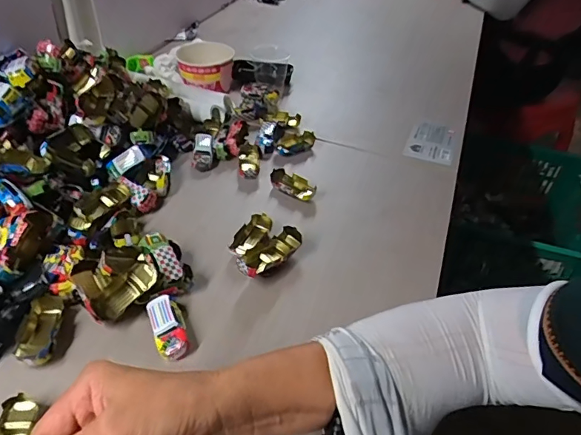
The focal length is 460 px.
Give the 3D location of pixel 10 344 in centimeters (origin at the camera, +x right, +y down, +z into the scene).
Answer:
(-24.4, 11.0, 39.5)

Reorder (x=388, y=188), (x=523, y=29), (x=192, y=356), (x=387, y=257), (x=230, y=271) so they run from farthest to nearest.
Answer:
(x=523, y=29), (x=388, y=188), (x=387, y=257), (x=230, y=271), (x=192, y=356)

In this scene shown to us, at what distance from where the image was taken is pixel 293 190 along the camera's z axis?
22.64 inches

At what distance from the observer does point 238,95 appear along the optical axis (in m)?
0.725

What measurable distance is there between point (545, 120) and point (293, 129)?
84.1 centimetres

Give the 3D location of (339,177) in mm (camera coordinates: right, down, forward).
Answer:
(64, -52, 595)

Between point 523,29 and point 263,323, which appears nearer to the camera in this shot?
point 263,323

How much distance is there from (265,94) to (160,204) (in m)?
0.257

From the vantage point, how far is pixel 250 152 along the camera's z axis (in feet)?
2.040

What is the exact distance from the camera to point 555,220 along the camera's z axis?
1122mm

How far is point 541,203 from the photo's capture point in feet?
3.829

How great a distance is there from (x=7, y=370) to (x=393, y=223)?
421 millimetres

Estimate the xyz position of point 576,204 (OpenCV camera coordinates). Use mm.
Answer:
(661, -30, 1051)

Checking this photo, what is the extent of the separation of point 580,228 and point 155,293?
98.3 cm

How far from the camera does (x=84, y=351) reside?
1.336 ft

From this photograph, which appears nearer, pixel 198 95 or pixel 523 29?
pixel 198 95

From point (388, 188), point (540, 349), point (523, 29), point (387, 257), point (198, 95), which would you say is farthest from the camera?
point (523, 29)

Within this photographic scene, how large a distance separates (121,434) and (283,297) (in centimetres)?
23.2

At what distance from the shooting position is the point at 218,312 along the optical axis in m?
0.433

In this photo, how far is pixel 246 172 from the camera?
58.8cm

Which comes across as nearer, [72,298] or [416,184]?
[72,298]

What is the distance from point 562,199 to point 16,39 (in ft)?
3.789

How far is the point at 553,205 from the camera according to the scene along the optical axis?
1.139m
